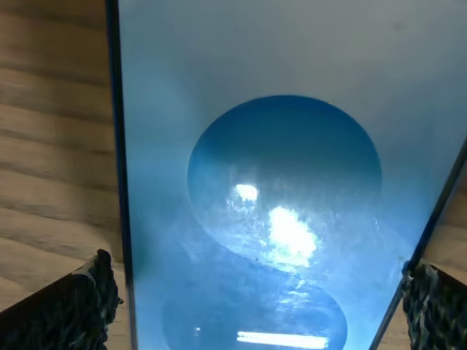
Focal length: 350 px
Camera view: the phone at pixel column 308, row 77 left or right of the gripper? Use a full sentence.
To reach the phone, the hand has to go right.
